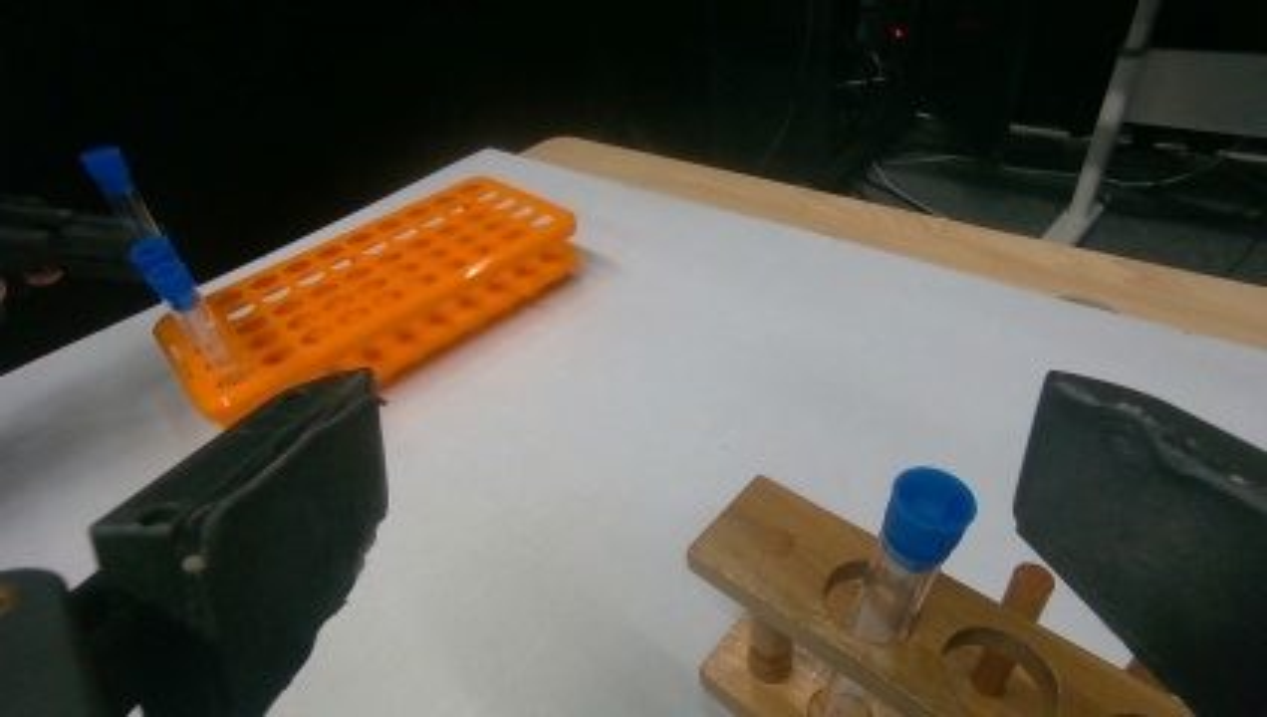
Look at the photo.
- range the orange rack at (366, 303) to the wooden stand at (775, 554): 29 centimetres
